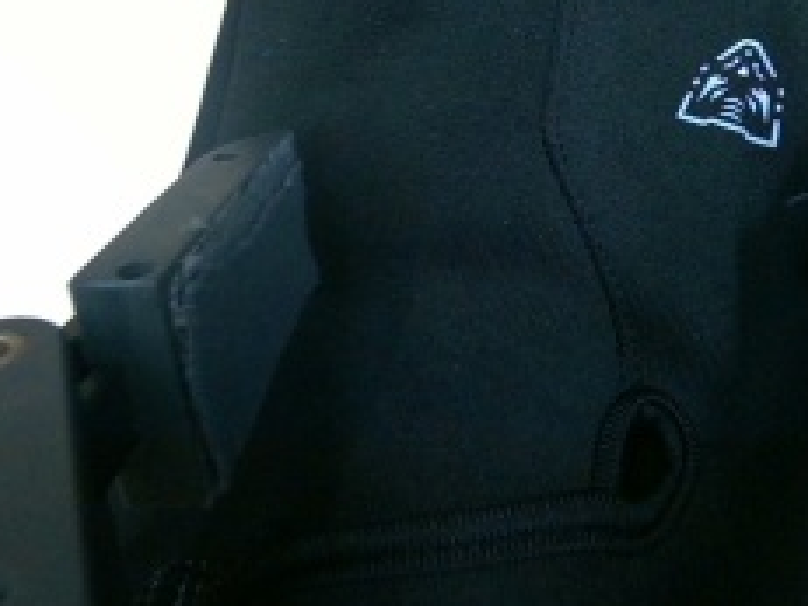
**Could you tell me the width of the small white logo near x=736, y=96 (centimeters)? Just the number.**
1.2

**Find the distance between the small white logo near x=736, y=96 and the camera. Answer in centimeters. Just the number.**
10.2

